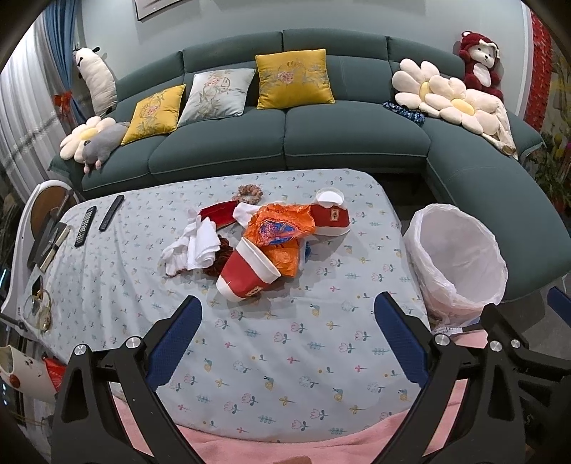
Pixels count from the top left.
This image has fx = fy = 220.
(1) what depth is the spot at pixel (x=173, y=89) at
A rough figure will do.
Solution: About 110 cm.
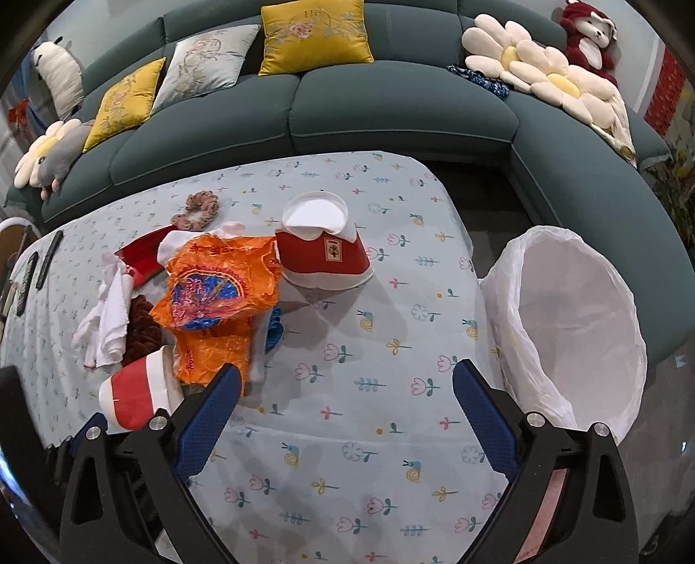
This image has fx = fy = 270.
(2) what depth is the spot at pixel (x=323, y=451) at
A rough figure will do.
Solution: About 18 cm.
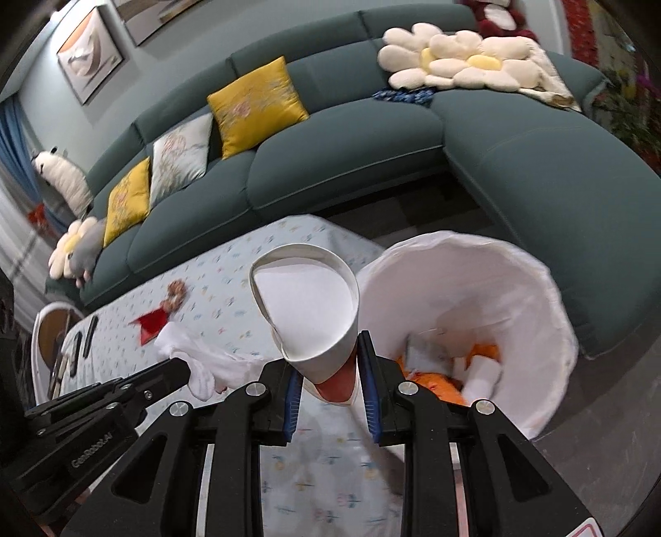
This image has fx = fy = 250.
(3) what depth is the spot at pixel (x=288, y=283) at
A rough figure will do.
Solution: About 10 cm.
